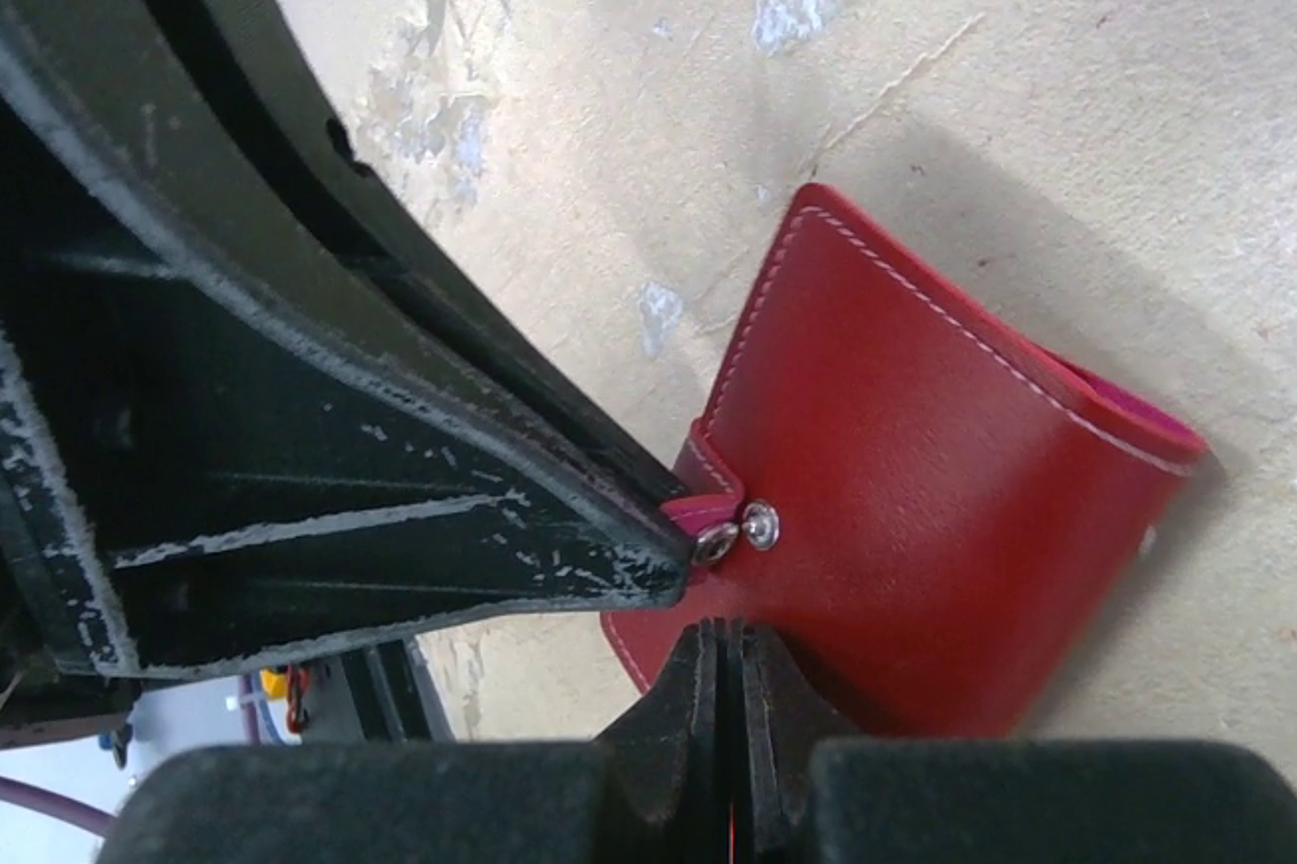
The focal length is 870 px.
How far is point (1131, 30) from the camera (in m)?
0.123
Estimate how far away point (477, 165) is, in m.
0.265
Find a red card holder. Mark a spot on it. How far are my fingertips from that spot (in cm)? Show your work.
Where the fingertips would meet: at (735, 602), depth ~ 14.8 cm
Red card holder: at (968, 475), depth ~ 12.0 cm
Forward = object depth - fingertip depth = 12.0 - 14.8 = -2.8 cm
Right of the fingertips ~ 3.3 cm
Down from the fingertips ~ -2.2 cm
Straight-line distance = sqrt(forward**2 + right**2 + down**2) = sqrt((-2.8)**2 + 3.3**2 + (-2.2)**2) = 4.9 cm
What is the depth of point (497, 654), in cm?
27.1
